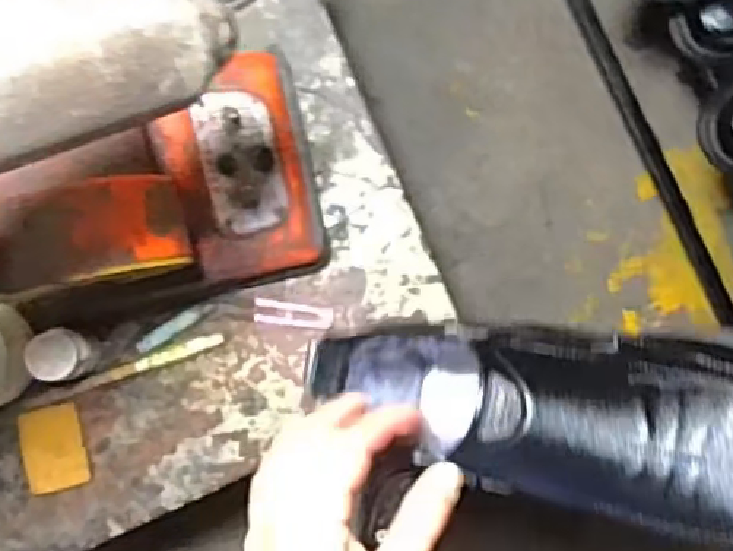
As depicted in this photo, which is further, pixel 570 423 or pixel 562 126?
pixel 562 126

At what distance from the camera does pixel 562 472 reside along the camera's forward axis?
1.248 feet

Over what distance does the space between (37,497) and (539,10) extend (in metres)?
0.845

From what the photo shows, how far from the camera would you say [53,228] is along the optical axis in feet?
1.735

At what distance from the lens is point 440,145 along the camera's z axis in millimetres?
1152

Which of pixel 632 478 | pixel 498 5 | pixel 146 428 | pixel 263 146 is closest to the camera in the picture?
pixel 632 478

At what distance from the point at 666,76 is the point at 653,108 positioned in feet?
0.149

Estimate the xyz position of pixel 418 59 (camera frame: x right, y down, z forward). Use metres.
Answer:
(0.073, -0.294, 1.157)

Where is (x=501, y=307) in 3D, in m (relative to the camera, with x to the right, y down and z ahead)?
(0.186, 0.044, 1.144)

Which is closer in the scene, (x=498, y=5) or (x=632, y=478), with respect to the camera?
(x=632, y=478)

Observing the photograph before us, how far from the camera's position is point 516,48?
3.731 feet

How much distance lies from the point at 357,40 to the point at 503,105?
0.715 ft

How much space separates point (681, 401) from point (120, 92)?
0.274 m

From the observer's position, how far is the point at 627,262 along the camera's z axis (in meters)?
1.168

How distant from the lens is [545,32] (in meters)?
1.137

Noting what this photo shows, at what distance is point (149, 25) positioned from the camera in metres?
0.352

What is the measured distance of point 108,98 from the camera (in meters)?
0.339

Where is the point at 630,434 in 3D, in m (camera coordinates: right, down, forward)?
(0.119, 0.072, 0.372)

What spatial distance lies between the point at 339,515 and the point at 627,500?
0.134 meters

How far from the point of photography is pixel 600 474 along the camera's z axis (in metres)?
0.374

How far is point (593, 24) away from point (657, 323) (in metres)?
0.418

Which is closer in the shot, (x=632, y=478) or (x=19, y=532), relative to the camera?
(x=632, y=478)

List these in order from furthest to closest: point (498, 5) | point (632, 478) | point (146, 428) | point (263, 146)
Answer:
point (498, 5) > point (146, 428) > point (263, 146) > point (632, 478)
